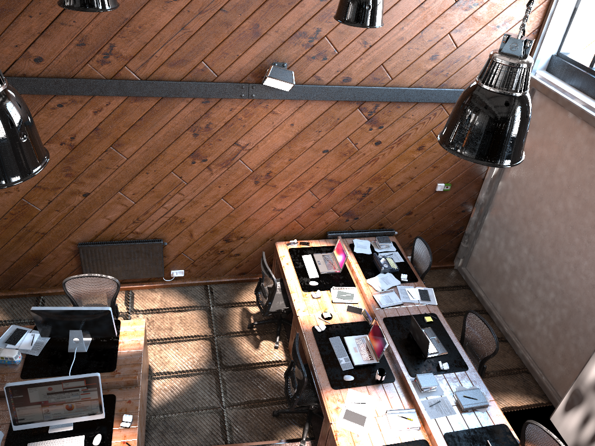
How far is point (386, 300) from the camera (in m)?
6.17
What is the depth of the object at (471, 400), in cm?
515.3
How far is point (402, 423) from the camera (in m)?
4.79
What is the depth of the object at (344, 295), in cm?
616.5
